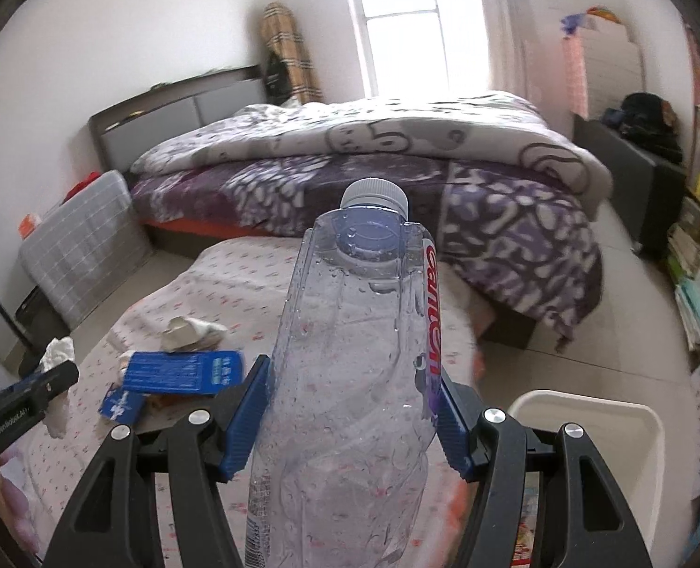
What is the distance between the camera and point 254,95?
1876mm

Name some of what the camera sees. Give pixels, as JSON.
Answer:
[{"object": "white rectangular plastic bin", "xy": [634, 424]}]

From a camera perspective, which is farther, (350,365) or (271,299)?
(271,299)

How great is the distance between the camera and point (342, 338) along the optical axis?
0.323 ft

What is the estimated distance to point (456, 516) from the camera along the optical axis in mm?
182

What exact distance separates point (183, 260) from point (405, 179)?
1.076 meters

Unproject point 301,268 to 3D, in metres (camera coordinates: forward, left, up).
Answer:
(0.119, 0.020, 0.007)

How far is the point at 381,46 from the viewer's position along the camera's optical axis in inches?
73.67

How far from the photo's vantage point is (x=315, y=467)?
76mm

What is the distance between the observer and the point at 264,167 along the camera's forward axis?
0.689 meters

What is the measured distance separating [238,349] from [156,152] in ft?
5.061

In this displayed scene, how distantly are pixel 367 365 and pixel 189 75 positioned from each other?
2334mm

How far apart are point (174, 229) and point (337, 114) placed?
0.861 meters

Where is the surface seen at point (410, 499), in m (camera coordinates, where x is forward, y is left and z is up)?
(0.073, -0.020, -0.070)

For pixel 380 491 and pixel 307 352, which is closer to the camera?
pixel 380 491

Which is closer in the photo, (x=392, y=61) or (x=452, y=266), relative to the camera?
(x=452, y=266)

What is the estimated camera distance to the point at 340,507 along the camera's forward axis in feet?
0.230

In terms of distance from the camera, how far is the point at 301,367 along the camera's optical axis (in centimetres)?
9.4
